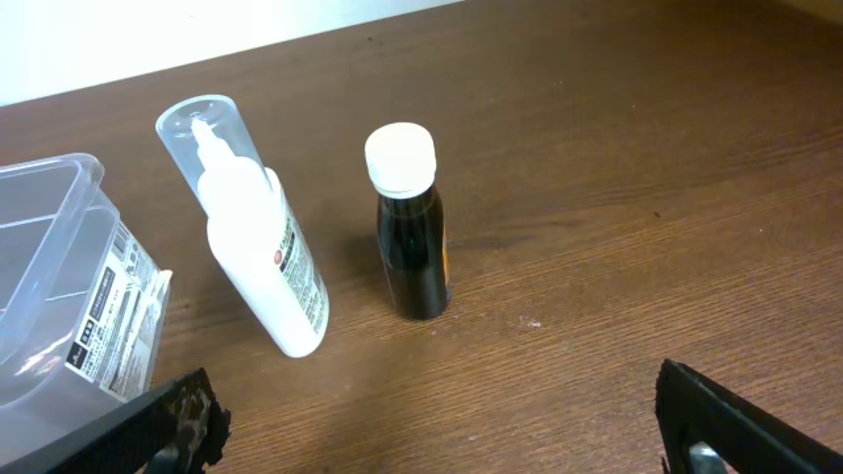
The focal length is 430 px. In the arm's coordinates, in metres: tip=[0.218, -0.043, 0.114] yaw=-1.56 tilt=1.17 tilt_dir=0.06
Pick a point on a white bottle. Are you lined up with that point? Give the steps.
White bottle: at (256, 238)
Going straight down, the gripper lands: below the image
Offset right in the image ≈ -0.073 m
Offset up in the image ≈ 0.082 m
Image right, in the arm's axes = (cos(yaw), sin(yaw)) = (cos(-1.56), sin(-1.56)) = (0.011, -1.000)
Image up, in the arm's axes = (-sin(yaw), cos(yaw)) = (1.000, 0.011)
Move = offset right × image right + offset up × image up = -0.073 × (0.011, -1.000) + 0.082 × (1.000, 0.011) = (0.081, 0.074) m
Target = tip + move = (0.218, -0.043) + (0.081, 0.074) = (0.299, 0.031) m
Length of the move = √(0.081² + 0.074²) = 0.110 m
Lined up (within 0.02 m)? 0.110 ≥ 0.02, so no
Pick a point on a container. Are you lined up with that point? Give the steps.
Container: at (83, 282)
Going straight down, the gripper lands: below the image
Offset right in the image ≈ -0.178 m
Offset up in the image ≈ 0.087 m
Image right, in the arm's axes = (cos(yaw), sin(yaw)) = (cos(-1.56), sin(-1.56)) = (0.011, -1.000)
Image up, in the arm's axes = (-sin(yaw), cos(yaw)) = (1.000, 0.011)
Move = offset right × image right + offset up × image up = -0.178 × (0.011, -1.000) + 0.087 × (1.000, 0.011) = (0.085, 0.179) m
Target = tip + move = (0.218, -0.043) + (0.085, 0.179) = (0.303, 0.136) m
Length of the move = √(0.085² + 0.179²) = 0.198 m
Lined up (within 0.02 m)? 0.198 ≥ 0.02, so no
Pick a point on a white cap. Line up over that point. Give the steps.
White cap: at (399, 144)
Going straight down, the gripper lands: below the image
Offset right in the image ≈ -0.011 m
Offset up in the image ≈ 0.115 m
Image right, in the arm's axes = (cos(yaw), sin(yaw)) = (cos(-1.56), sin(-1.56)) = (0.011, -1.000)
Image up, in the arm's axes = (-sin(yaw), cos(yaw)) = (1.000, 0.011)
Move = offset right × image right + offset up × image up = -0.011 × (0.011, -1.000) + 0.115 × (1.000, 0.011) = (0.115, 0.012) m
Target = tip + move = (0.218, -0.043) + (0.115, 0.012) = (0.333, -0.031) m
Length of the move = √(0.115² + 0.012²) = 0.116 m
Lined up before moving (within 0.02 m)? 0.116 ≥ 0.02, so no
